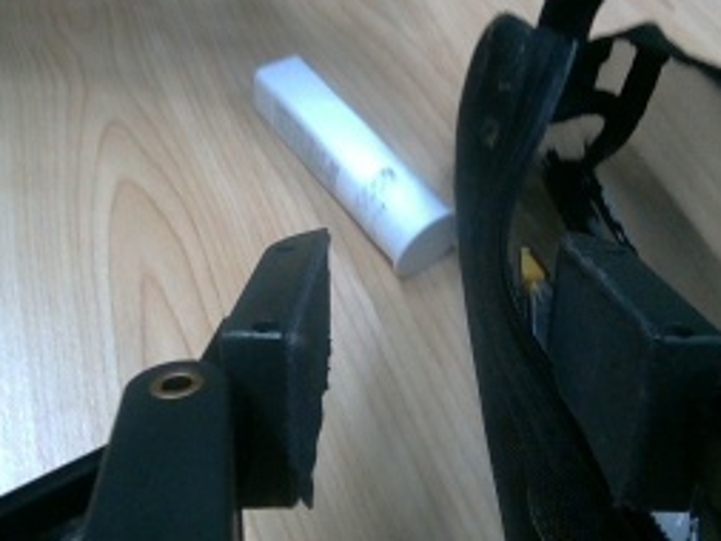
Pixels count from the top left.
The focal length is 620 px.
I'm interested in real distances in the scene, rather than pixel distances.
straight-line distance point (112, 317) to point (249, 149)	0.077 m
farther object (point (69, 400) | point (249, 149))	Point (249, 149)
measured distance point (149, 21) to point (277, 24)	0.052 m
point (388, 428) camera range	0.172 m
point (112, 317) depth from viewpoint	0.180 m
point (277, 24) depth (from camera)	0.263 m
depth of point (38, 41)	0.239 m
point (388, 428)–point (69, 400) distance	0.085 m
